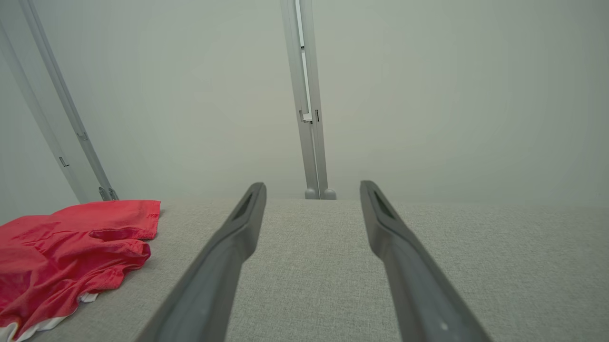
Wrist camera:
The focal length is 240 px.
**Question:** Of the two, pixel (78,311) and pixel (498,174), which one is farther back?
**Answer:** Pixel (498,174).

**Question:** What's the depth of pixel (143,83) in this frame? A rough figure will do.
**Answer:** Approx. 83 centimeters.

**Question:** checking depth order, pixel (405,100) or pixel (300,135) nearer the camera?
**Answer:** Pixel (405,100).

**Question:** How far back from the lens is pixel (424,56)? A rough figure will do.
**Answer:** Approx. 57 centimeters.

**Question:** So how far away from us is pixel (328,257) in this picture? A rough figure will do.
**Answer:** Approx. 31 centimeters.

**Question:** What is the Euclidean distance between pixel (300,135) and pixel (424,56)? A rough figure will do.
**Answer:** Approx. 39 centimeters.

